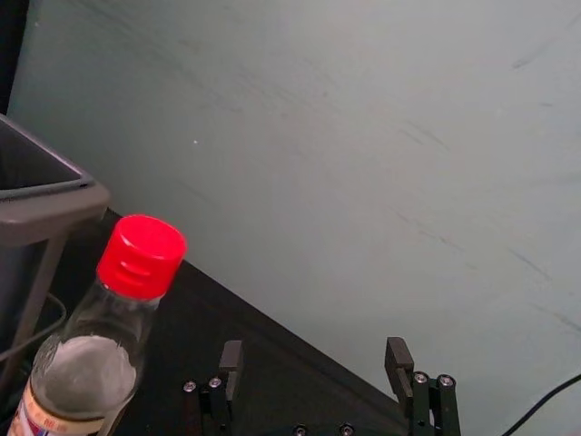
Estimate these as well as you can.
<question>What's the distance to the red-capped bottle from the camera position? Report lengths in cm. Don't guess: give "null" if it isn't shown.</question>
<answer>15.0 cm.</answer>
